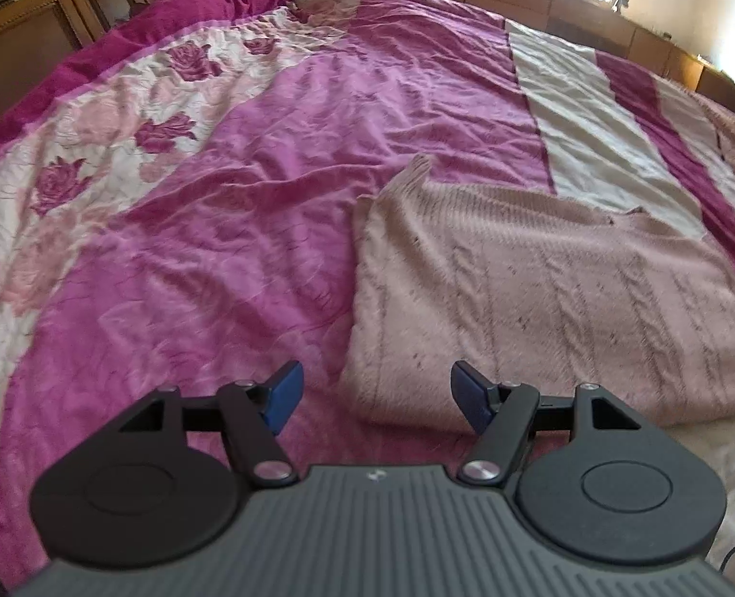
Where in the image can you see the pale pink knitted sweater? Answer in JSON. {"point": [539, 292]}
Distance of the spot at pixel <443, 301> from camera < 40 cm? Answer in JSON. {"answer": true}
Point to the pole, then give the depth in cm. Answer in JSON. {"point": null, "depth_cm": null}
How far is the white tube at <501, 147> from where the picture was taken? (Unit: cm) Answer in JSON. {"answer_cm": null}
